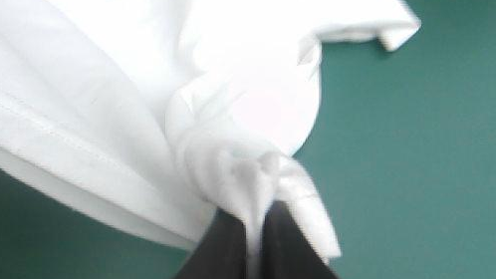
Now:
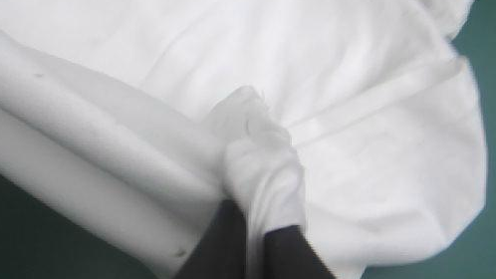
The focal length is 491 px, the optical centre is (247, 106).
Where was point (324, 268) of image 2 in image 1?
on the gripper
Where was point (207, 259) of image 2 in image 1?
on the gripper
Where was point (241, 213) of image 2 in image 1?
on the gripper
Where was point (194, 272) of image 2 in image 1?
on the gripper
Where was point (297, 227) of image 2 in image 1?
on the gripper
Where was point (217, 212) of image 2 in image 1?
on the gripper
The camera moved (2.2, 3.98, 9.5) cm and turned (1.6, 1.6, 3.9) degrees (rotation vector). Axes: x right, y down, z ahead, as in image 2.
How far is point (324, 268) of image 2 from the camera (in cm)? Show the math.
In image 1: it moves with the camera, so can't triangulate
Estimated depth ≈ 8.8 cm
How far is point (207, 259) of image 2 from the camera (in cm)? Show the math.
In image 1: it moves with the camera, so can't triangulate
Estimated depth ≈ 8.9 cm
